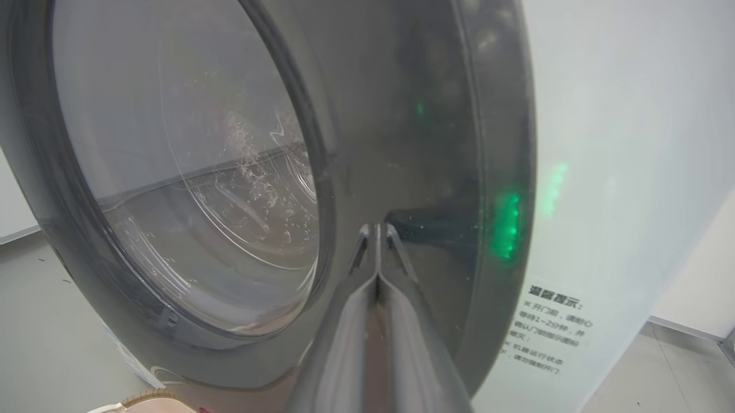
Operator: What's the distance to the point at (50,322) from the camera position?
(A) 37.9 in
(B) 68.1 in
(C) 11.8 in
(D) 21.1 in
Robot: (D)
